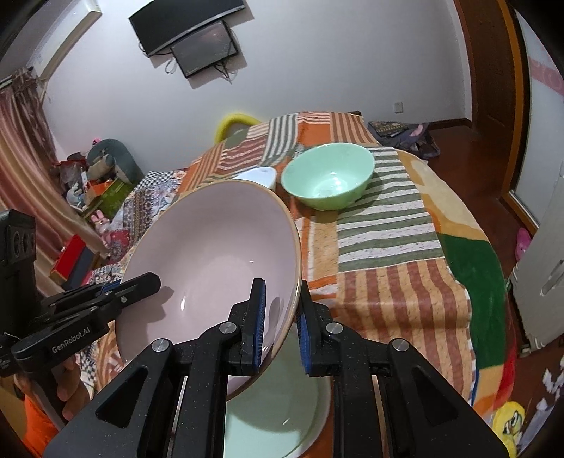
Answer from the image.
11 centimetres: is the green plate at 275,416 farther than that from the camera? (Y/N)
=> Y.
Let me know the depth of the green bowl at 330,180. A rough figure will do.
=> 36 centimetres.
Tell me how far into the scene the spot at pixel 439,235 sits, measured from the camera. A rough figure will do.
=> 21 centimetres.
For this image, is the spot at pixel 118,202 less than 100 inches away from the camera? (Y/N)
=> Y.
